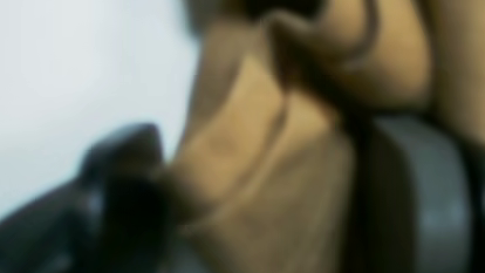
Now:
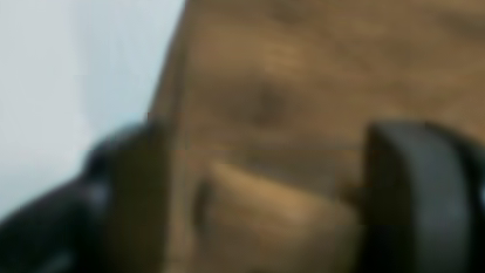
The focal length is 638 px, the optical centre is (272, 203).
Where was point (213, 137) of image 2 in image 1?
moved
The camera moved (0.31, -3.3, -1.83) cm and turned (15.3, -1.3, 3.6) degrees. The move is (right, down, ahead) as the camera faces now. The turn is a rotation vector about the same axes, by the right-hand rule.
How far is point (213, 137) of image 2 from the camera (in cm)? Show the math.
In image 1: it moved, so can't triangulate
Depth by eye: about 12.5 cm
